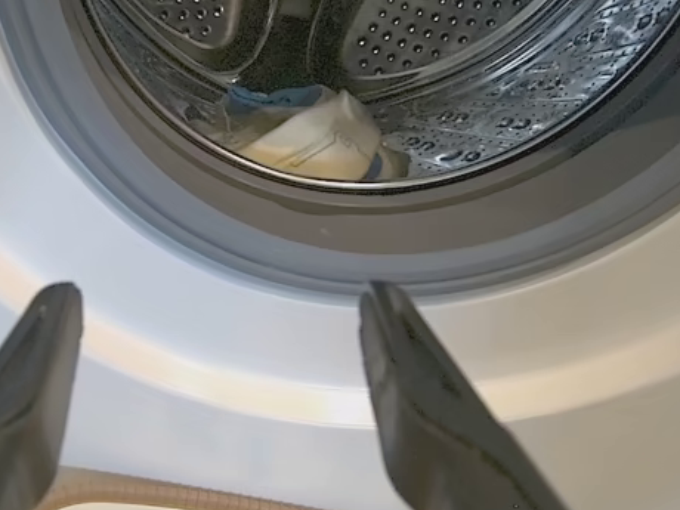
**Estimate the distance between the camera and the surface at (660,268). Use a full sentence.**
The picture puts the surface at (660,268) at a depth of 0.375 metres.

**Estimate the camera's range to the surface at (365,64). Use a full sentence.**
Looking through the camera, the surface at (365,64) is about 0.653 metres away.

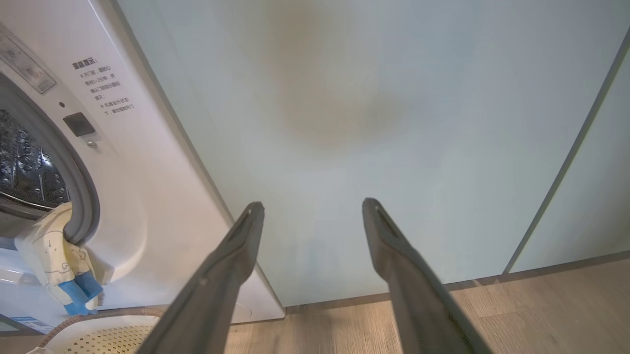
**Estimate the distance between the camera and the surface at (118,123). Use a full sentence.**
The picture puts the surface at (118,123) at a depth of 0.212 metres.

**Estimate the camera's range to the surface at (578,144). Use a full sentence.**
Looking through the camera, the surface at (578,144) is about 0.266 metres away.

